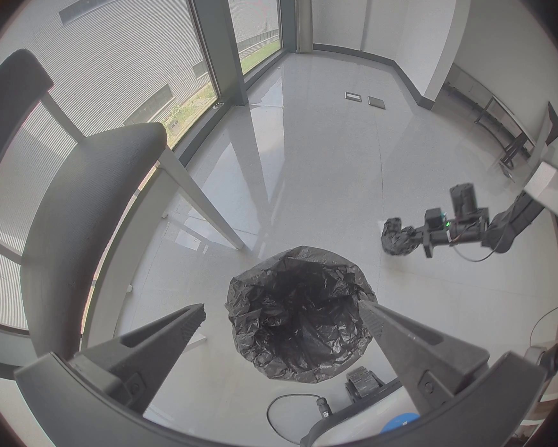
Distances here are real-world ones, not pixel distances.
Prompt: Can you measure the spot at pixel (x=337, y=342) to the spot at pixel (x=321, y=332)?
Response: 52 mm or so.

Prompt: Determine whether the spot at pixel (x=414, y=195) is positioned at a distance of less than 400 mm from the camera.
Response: No.

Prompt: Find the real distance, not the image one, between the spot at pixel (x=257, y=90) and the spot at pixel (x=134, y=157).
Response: That's roughly 1250 mm.

